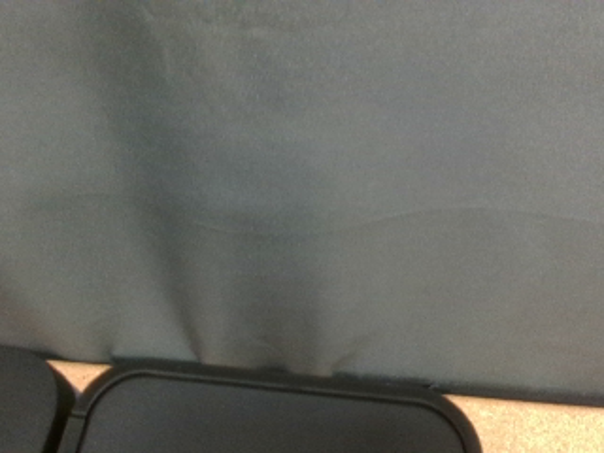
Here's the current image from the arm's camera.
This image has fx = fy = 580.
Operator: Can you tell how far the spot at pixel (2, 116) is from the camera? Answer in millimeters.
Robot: Looks like 301 mm.
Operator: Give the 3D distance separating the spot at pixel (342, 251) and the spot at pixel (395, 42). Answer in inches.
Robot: Looks like 5.7 in.
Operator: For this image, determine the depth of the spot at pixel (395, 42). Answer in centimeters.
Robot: It's 25.3 cm away.
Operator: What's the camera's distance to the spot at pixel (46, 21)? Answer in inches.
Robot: About 10.2 in from the camera.
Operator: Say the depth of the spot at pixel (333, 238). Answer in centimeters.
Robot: The camera is 34.9 cm from the spot at pixel (333, 238).
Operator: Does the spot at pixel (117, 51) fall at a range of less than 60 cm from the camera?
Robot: Yes.
